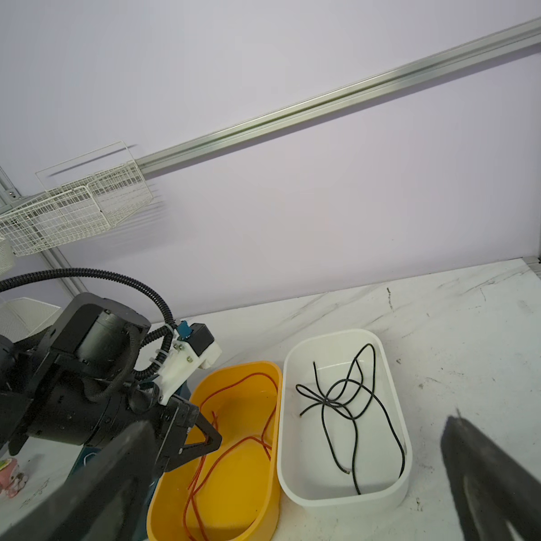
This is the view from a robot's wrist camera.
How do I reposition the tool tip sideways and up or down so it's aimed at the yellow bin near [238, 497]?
0.075 m to the left and 0.373 m down, roughly.

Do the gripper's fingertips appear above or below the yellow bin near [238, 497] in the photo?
The gripper's fingertips appear above the yellow bin near [238, 497] in the photo.

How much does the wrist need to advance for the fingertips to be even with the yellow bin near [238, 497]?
Around 0.176 m to go.

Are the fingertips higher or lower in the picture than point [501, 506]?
The fingertips are higher in the picture.

